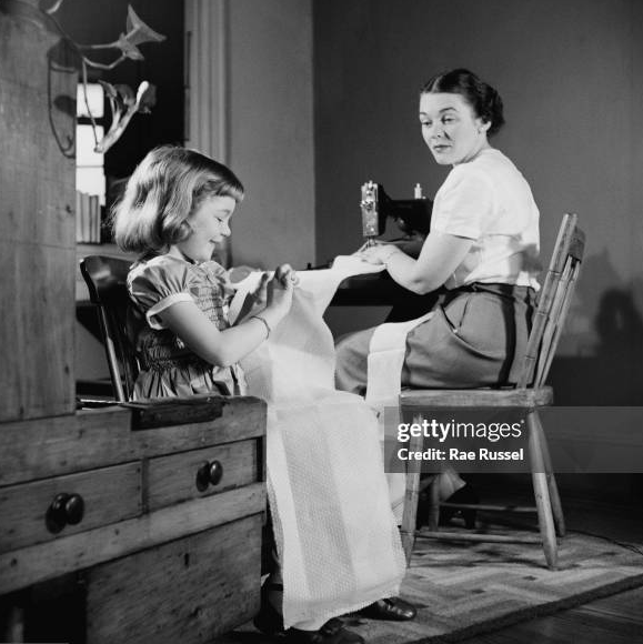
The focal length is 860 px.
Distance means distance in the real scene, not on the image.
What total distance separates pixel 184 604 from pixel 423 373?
3.50 ft

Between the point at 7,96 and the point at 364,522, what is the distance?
0.98 meters

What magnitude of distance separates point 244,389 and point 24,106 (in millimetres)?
827

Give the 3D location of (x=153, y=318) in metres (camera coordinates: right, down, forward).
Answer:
(-0.31, -0.01, 1.59)

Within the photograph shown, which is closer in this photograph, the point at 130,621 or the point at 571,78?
the point at 130,621

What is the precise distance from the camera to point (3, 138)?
1.00m

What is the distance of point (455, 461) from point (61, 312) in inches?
100

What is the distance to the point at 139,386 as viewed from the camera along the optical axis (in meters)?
1.66

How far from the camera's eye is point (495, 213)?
2.22 metres

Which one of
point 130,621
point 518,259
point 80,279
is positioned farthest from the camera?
point 80,279

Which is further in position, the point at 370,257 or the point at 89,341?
the point at 89,341

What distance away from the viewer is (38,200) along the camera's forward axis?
1034 millimetres

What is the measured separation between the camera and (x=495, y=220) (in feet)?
7.31

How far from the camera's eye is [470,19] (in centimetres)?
357

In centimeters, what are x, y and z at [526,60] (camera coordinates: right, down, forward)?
(80, -102, 337)

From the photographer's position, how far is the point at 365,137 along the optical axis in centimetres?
404

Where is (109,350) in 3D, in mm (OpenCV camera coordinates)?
(-424, 57, 1724)

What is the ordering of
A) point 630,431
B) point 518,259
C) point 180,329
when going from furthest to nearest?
point 630,431 → point 518,259 → point 180,329

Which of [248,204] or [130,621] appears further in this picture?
[248,204]

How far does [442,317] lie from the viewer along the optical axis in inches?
86.0

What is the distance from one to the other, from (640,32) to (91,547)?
2.79m

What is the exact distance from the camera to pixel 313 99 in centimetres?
440

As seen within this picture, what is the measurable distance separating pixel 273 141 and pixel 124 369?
2637 millimetres
